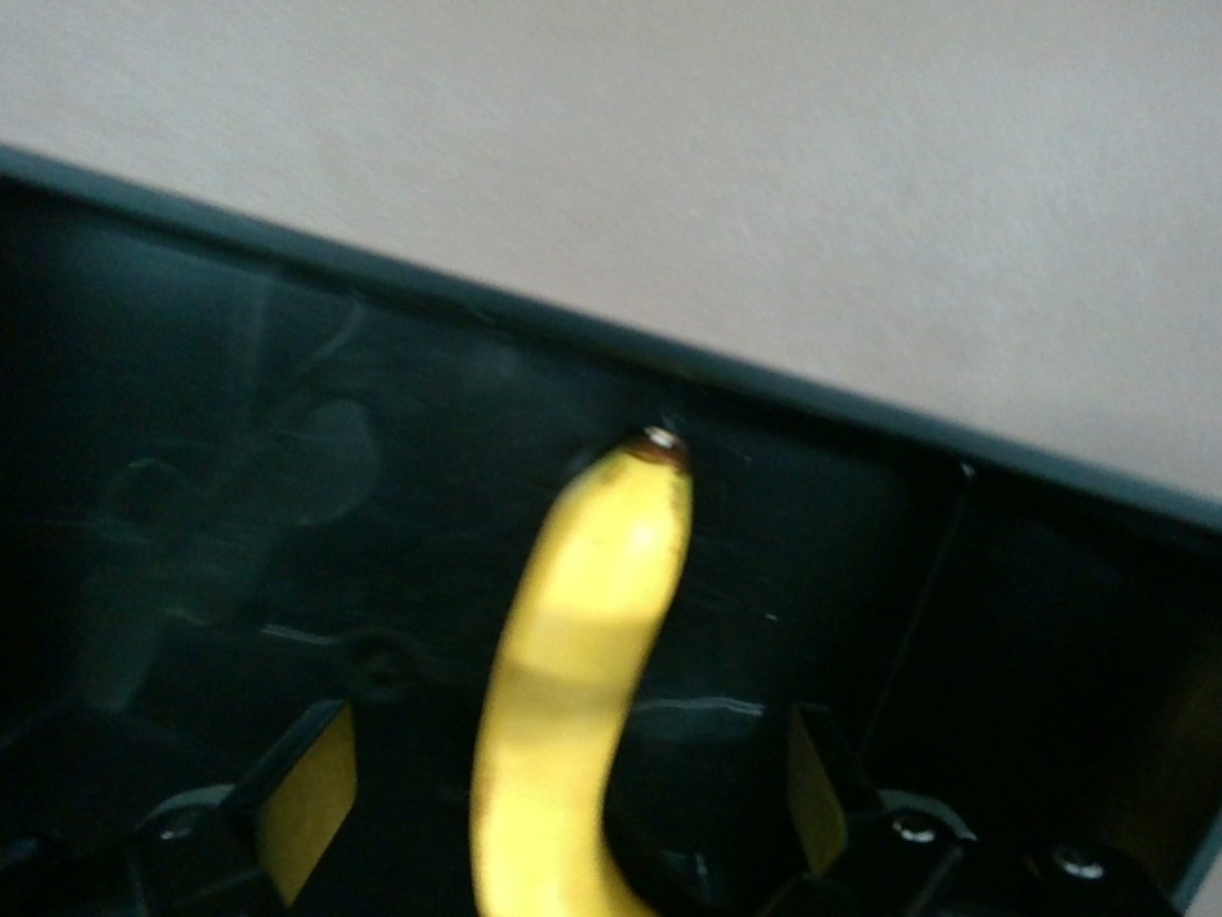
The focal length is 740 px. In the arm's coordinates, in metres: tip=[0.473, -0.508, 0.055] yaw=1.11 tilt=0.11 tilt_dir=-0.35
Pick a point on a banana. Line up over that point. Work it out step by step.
Banana: at (604, 564)
Where the gripper would land: (573, 711)
Error right in the picture: about 0.009 m
Error up in the picture: about 0.037 m
Picture right, in the arm's axes = (cos(yaw), sin(yaw)) = (cos(1.11), sin(1.11)) = (0.445, 0.896)
Picture up, in the arm's axes = (-sin(yaw), cos(yaw)) = (-0.896, 0.445)
Move = error right * picture right + error up * picture up = 0.009 * (0.445, 0.896) + 0.037 * (-0.896, 0.445) = (-0.029, 0.025) m
Target = tip + move = (0.473, -0.508) + (-0.029, 0.025) = (0.444, -0.483) m
Distance to move = sqrt((-0.029)^2 + 0.025^2) = 0.038 m
Already lined up (within 0.02 m)? 0.038 >= 0.02, so no
